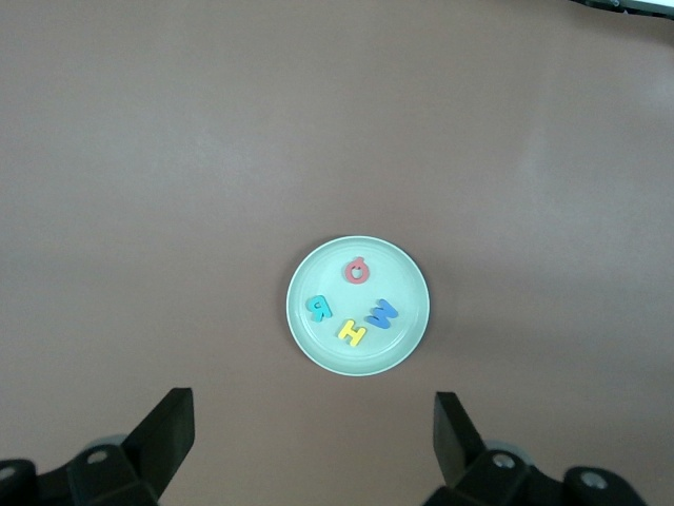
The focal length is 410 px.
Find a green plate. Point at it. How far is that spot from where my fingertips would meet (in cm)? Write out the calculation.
Where the fingertips would meet: at (314, 412), depth ≈ 16.4 cm
Green plate: at (316, 335), depth ≈ 58.9 cm
Forward = object depth - fingertip depth = 58.9 - 16.4 = 42.5 cm
Right of the fingertips ≈ -2.4 cm
Down from the fingertips ≈ 5.0 cm
Distance = √(forward² + right² + down²) = √(42.5² + (-2.4)² + 5.0²) = 42.9 cm
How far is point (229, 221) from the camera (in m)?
0.58
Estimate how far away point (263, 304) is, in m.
0.59
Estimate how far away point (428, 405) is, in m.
0.61
